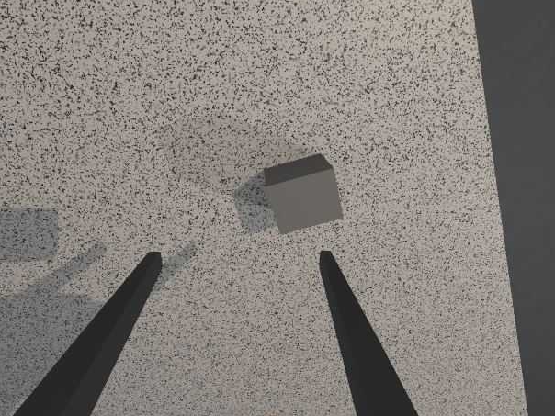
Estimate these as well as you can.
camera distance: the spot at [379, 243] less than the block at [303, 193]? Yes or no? No.
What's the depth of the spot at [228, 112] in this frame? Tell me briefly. Roughly 223 mm.
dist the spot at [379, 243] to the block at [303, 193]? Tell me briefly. Around 112 mm, point to point.
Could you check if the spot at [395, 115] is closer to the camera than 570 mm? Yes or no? Yes.
